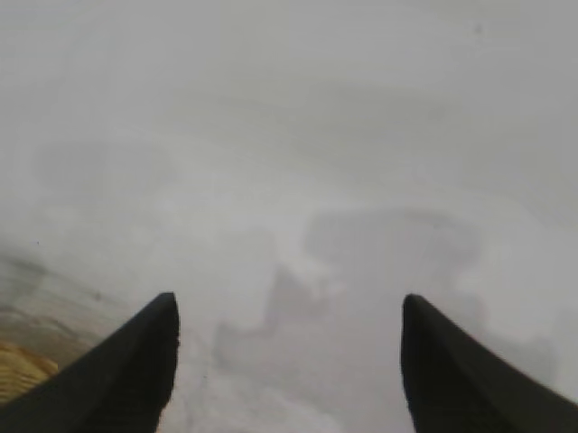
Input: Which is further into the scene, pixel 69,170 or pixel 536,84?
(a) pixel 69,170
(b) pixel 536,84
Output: (a) pixel 69,170
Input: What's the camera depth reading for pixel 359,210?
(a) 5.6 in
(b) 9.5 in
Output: (b) 9.5 in
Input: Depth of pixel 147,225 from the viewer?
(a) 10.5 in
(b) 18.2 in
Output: (a) 10.5 in
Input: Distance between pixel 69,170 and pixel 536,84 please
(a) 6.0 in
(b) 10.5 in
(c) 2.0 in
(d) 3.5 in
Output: (b) 10.5 in
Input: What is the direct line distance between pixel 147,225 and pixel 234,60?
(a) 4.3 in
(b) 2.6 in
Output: (a) 4.3 in
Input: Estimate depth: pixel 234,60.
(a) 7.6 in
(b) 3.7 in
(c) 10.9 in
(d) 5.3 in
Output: (c) 10.9 in
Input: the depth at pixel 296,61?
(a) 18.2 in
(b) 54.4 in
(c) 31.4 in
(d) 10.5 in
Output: (d) 10.5 in
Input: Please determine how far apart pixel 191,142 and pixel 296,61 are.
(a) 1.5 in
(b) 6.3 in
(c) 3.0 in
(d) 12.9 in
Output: (c) 3.0 in
